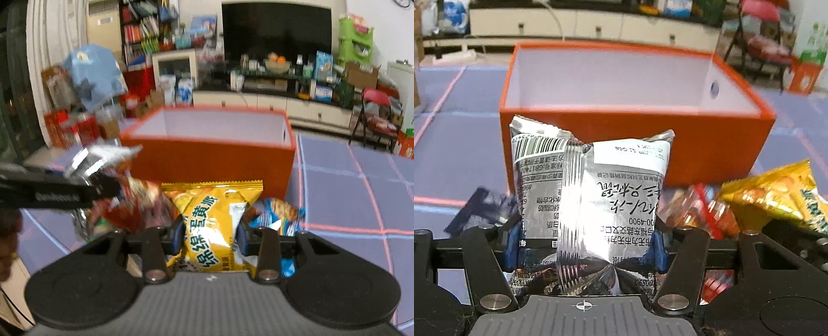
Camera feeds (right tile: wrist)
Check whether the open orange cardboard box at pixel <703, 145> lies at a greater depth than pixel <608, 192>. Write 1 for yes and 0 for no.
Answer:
1
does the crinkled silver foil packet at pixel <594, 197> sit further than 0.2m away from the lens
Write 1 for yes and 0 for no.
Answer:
0
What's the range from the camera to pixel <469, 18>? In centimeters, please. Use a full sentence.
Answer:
The range from the camera to pixel <469, 18> is 130.6cm.
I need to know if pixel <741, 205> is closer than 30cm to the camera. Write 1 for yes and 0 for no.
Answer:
1
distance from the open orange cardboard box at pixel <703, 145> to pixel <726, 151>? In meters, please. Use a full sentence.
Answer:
The distance separating the open orange cardboard box at pixel <703, 145> and pixel <726, 151> is roughly 0.031m.
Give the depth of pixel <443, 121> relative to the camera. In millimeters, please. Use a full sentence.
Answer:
In this image, the depth of pixel <443, 121> is roughly 371mm.
